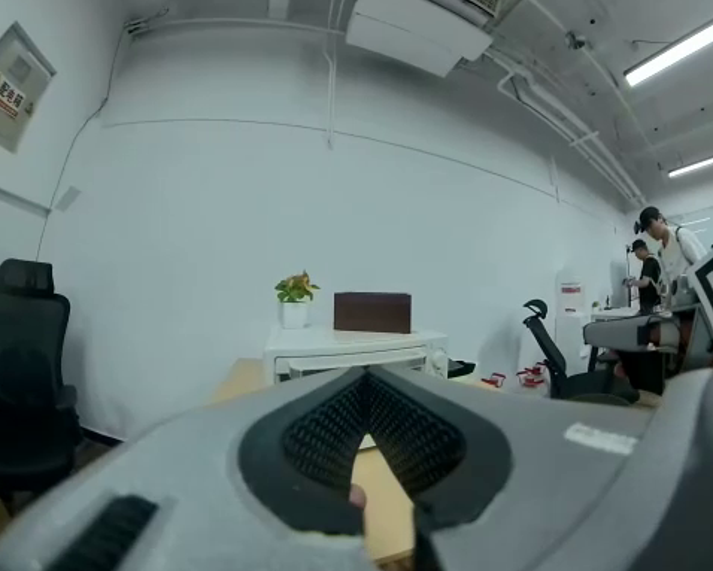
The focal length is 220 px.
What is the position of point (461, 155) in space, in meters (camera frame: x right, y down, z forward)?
(0.866, -1.047, 1.554)

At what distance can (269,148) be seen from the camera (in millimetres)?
1136

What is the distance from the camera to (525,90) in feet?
4.081

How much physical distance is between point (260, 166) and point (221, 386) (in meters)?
1.131

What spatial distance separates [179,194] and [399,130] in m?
1.500

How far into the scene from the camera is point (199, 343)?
104.8 centimetres

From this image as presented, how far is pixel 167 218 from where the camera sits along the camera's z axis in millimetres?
983

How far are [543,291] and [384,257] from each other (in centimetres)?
173.5

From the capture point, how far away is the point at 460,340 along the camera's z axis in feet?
4.940

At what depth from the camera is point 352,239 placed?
1286 millimetres

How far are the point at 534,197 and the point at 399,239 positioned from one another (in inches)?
68.26

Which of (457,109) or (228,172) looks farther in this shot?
(457,109)

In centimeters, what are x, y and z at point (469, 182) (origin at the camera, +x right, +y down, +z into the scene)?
(90.1, -80.4, 156.0)

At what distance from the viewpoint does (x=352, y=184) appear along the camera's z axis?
128.6 cm

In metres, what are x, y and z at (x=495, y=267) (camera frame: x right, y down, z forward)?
(1.106, -0.123, 1.616)

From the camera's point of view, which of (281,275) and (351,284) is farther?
(351,284)

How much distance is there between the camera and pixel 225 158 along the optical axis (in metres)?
1.066

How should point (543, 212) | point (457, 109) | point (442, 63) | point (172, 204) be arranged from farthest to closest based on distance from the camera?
1. point (543, 212)
2. point (457, 109)
3. point (442, 63)
4. point (172, 204)

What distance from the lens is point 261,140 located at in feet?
3.680

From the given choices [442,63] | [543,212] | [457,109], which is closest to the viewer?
[442,63]

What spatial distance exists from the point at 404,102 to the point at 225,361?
2.168 meters

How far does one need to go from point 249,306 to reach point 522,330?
6.945 ft
